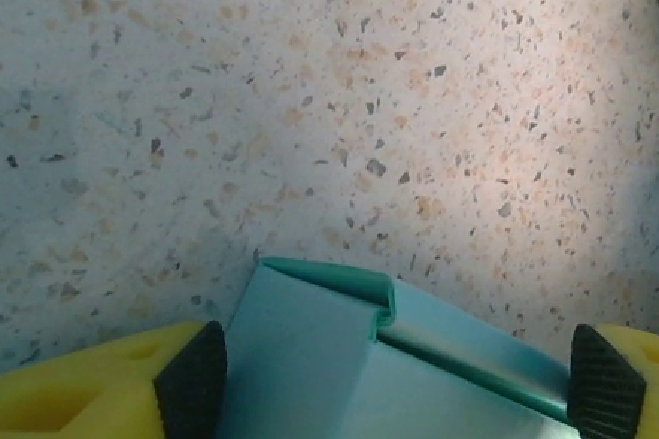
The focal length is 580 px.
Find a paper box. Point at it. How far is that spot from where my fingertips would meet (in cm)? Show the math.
Where the fingertips would meet: pixel (399, 353), depth ≈ 9.3 cm
Paper box: pixel (370, 390), depth ≈ 7.3 cm
Ahead = object depth - fingertip depth = 7.3 - 9.3 = -2.0 cm
Right of the fingertips ≈ -0.4 cm
Down from the fingertips ≈ -0.3 cm
Total distance = √(ahead² + right² + down²) = √((-2.0)² + (-0.4)² + (-0.3)²) = 2.1 cm
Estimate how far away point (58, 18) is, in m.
0.09
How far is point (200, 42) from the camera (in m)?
0.10
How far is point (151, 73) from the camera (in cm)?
9.8
